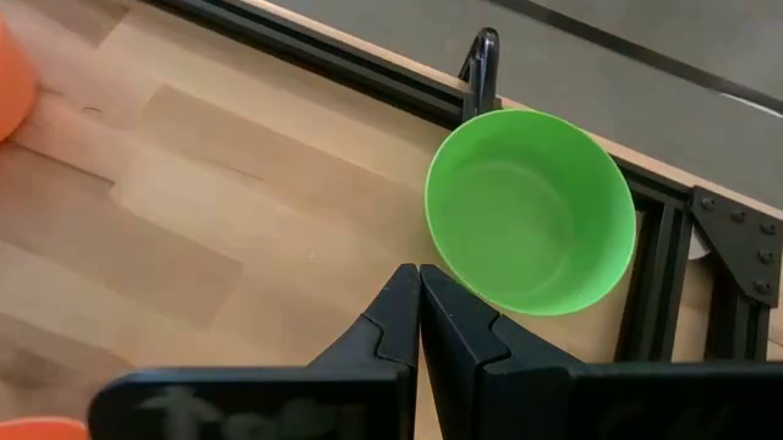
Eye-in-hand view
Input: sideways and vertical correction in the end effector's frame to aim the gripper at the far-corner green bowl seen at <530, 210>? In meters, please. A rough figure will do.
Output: right by 0.08 meters, down by 0.03 meters
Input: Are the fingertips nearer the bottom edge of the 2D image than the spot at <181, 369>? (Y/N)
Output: N
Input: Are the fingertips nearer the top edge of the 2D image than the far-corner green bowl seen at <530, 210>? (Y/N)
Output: N
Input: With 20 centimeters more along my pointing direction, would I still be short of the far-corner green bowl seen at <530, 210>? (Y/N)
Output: N
